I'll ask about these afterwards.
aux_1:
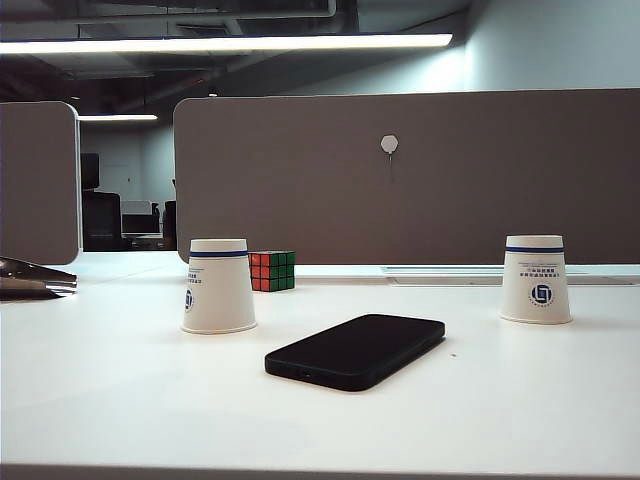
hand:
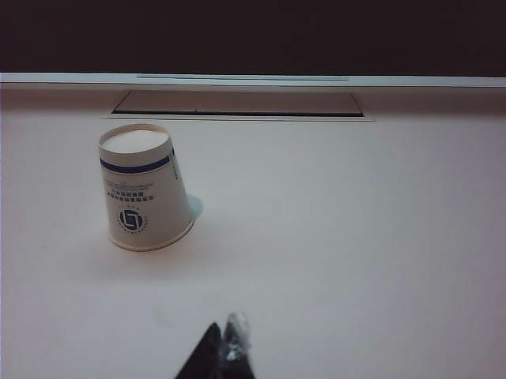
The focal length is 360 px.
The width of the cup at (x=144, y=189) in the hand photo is 62 millimeters.
